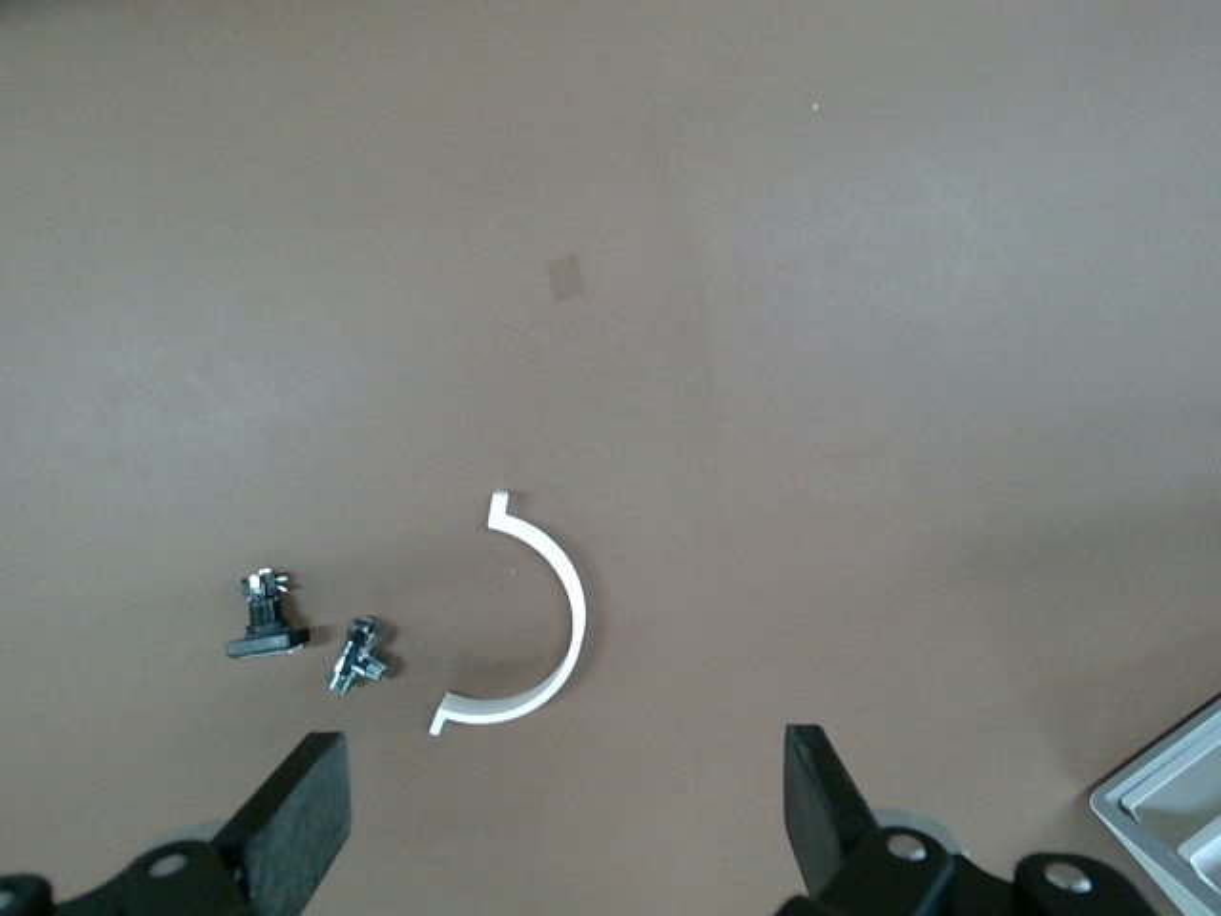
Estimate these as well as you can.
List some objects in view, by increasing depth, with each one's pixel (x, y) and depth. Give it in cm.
1. gray plastic tray: [1164, 804], 55.7 cm
2. black metal connector: [269, 632], 56.3 cm
3. white curved plastic part: [455, 707], 56.6 cm
4. black metal connector: [357, 659], 56.8 cm

